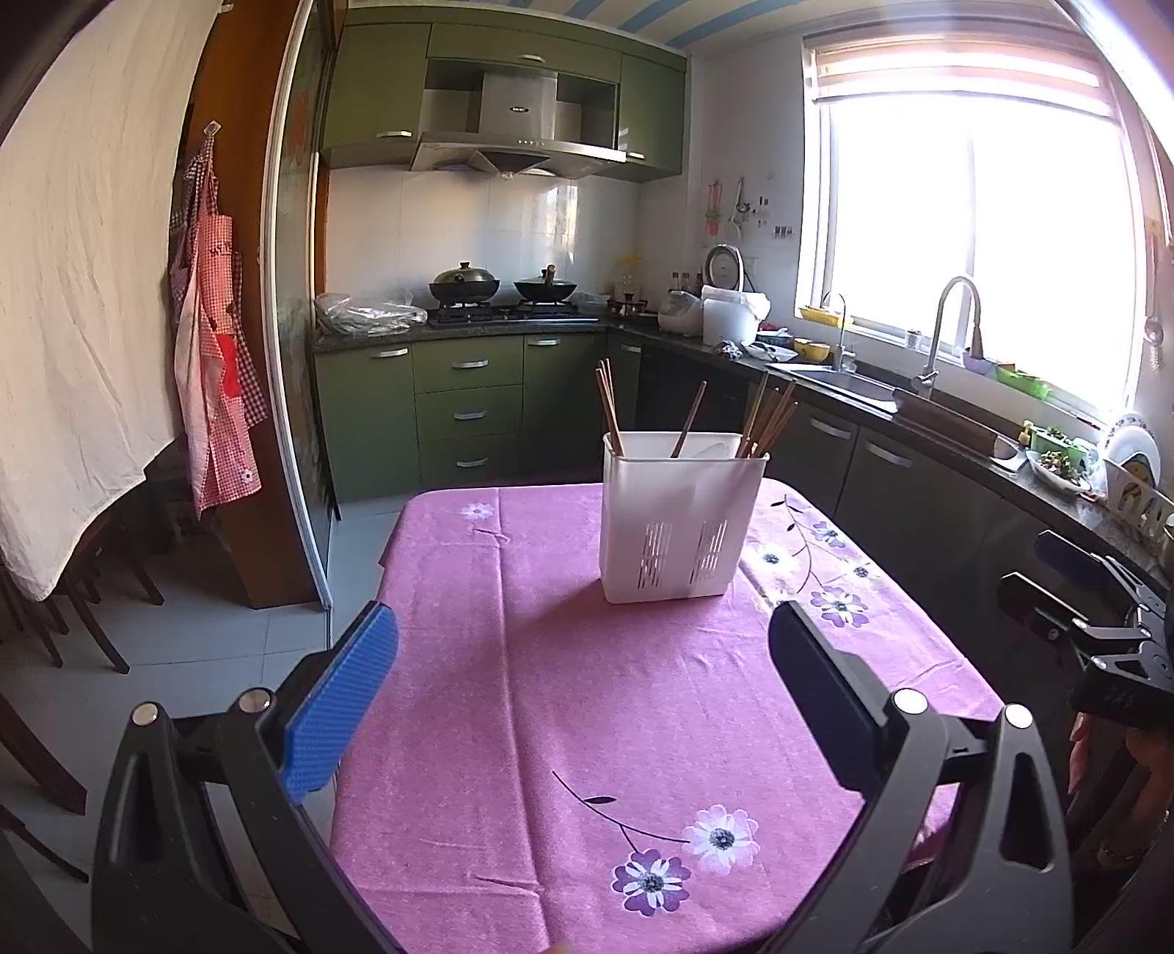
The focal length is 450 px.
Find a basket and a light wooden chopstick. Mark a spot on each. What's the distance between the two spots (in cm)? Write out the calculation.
Basket: pixel (674, 521), depth ≈ 39.5 cm
Light wooden chopstick: pixel (679, 439), depth ≈ 42.3 cm
Offset in the image plane ≈ 7.6 cm
Depth offset = 42.3 − 39.5 = 2.8 cm
Distance = √(offset in the image plane² + depth offset²) = √(7.6² + 2.8²) = 8.1 cm
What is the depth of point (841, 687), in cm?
7.4
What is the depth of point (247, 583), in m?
1.209
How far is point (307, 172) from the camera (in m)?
1.221
